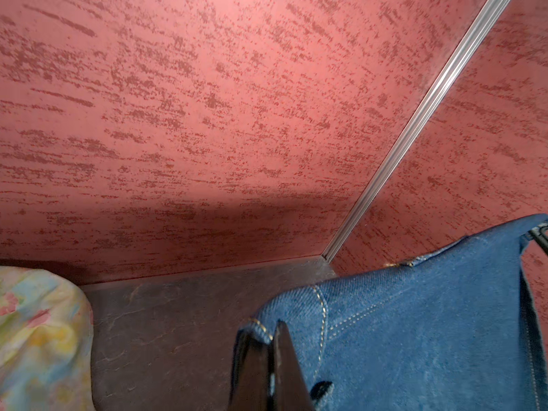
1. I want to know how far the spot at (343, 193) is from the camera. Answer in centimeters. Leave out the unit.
79.9
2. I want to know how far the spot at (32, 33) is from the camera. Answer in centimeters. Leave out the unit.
26.9
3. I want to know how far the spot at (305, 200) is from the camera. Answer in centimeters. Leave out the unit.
71.8
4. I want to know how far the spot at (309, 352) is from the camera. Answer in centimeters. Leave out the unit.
11.5
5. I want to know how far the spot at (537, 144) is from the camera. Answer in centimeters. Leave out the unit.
55.0
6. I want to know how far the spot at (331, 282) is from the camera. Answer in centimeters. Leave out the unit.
12.9
